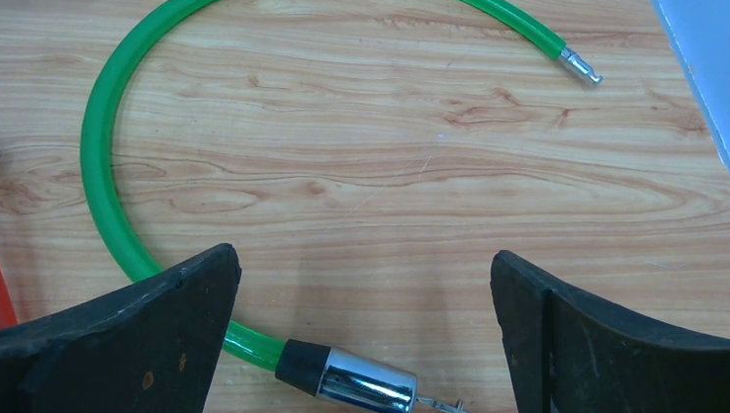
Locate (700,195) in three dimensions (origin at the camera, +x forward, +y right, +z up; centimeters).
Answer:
(25.1, 20.7, 0.7)

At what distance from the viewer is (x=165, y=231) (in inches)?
8.46

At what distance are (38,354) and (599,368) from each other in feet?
0.30

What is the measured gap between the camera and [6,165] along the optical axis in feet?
0.74

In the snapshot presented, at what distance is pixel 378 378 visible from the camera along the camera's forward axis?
6.84 inches

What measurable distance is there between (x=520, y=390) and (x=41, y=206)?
0.23 meters

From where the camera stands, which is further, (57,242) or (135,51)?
(135,51)

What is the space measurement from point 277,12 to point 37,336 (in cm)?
26.6

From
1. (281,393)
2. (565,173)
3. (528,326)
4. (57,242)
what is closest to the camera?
(528,326)

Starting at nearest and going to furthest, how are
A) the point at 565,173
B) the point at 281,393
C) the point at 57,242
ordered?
the point at 281,393 → the point at 57,242 → the point at 565,173

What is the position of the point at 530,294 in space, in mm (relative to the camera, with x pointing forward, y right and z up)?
(105, 42, -22)

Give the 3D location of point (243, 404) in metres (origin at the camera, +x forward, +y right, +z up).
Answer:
(0.184, -0.052, -0.085)

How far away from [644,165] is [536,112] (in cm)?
7.4

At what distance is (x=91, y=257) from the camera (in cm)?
20.7

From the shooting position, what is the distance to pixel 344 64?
0.27 metres

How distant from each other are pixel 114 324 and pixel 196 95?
0.20 m

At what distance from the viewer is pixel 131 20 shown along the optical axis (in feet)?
0.91

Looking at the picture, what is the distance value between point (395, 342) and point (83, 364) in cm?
14.4

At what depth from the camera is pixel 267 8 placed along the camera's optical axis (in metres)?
0.29

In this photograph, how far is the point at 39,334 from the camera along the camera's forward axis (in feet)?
0.24

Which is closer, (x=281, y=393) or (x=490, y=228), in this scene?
(x=281, y=393)

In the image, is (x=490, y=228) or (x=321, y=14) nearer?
(x=490, y=228)

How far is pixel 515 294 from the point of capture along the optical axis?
11.8 cm
